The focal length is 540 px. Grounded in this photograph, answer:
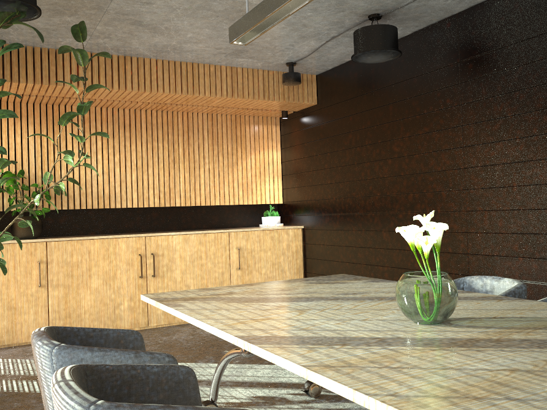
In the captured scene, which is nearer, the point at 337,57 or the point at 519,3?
the point at 519,3

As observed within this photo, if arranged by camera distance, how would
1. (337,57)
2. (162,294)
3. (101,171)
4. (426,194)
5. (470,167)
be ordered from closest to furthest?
1. (162,294)
2. (470,167)
3. (426,194)
4. (337,57)
5. (101,171)

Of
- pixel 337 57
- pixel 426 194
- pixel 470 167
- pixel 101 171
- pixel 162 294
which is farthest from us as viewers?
pixel 101 171

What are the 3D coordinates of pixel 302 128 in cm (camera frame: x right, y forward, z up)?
(44, 837, 118)

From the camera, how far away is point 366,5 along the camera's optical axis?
17.6ft

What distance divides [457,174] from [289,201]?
138 inches

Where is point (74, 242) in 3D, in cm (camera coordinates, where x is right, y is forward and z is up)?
(-251, 681, -48)

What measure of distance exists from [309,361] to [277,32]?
4695 mm

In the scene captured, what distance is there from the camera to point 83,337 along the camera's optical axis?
301 centimetres

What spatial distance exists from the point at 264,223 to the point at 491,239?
3.95 m

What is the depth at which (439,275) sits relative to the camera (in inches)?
102

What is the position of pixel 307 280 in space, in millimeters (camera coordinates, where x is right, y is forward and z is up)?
(273, 4426, -617)

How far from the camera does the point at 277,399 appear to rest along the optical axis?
171 inches

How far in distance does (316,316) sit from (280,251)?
5311 mm

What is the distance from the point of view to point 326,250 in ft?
25.8

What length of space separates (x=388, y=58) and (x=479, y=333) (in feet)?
12.6

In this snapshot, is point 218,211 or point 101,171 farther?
point 218,211

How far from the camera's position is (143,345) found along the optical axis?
10.5 feet

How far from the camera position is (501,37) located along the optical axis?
518 centimetres

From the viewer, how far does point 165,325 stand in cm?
738

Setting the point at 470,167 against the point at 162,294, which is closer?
the point at 162,294

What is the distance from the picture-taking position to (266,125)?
887 cm

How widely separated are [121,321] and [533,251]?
4932mm
